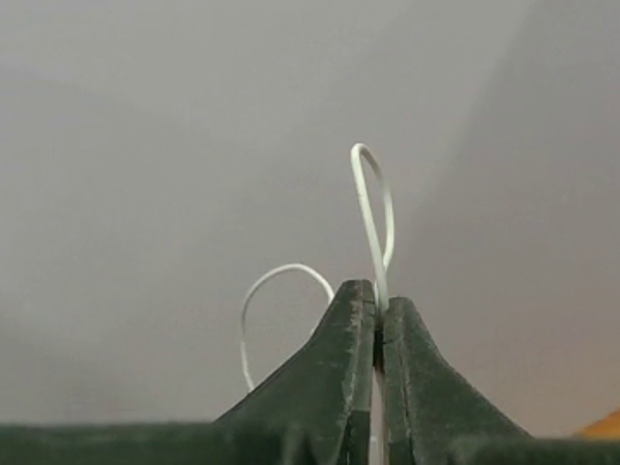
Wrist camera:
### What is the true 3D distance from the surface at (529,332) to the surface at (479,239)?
Roughly 17.0cm.

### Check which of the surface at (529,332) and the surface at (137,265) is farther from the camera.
The surface at (529,332).

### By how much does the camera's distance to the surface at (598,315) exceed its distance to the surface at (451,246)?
Roughly 13.4cm.

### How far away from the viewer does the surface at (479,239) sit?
Roughly 89.6cm.

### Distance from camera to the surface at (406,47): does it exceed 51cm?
Yes.

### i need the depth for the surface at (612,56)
Roughly 89.3cm.

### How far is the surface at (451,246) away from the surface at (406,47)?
Roughly 24.5cm.

